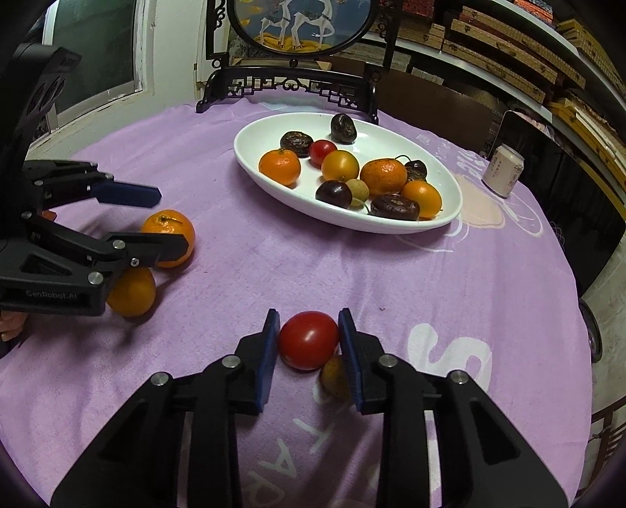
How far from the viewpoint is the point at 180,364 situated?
0.109 metres

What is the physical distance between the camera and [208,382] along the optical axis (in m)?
0.066

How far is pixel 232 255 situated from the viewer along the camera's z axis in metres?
0.167

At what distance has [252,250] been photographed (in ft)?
0.565

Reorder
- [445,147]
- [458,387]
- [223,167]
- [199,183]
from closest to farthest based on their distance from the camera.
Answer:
[458,387], [199,183], [223,167], [445,147]

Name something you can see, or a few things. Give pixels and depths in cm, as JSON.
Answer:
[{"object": "red tomato", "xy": [308, 339], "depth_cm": 10.8}, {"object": "small yellow fruit", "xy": [333, 377], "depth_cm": 10.5}]

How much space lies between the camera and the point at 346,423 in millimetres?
101

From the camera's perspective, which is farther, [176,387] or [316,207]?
[316,207]

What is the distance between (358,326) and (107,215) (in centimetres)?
24.7

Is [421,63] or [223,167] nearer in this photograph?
[223,167]

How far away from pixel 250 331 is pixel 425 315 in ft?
0.379

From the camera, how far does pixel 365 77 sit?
40.7 centimetres

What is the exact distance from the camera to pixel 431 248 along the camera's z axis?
201mm

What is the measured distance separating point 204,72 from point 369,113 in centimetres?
124.0

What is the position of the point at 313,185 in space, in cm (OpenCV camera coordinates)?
(0.4, -6.8, 22.8)

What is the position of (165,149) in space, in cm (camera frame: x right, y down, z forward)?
(-20.0, -14.6, 26.7)

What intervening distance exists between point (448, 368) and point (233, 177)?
25.2cm

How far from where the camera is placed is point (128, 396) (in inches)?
3.40
